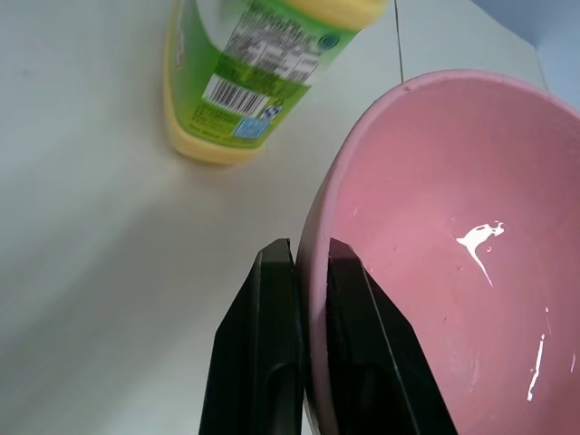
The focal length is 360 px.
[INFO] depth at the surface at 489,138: 5in
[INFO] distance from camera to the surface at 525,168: 5in
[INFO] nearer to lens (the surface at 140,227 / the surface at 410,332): the surface at 410,332
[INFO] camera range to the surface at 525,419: 5in
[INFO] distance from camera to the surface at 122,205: 8in
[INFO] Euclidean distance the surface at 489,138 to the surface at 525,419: 4in
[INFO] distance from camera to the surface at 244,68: 5in
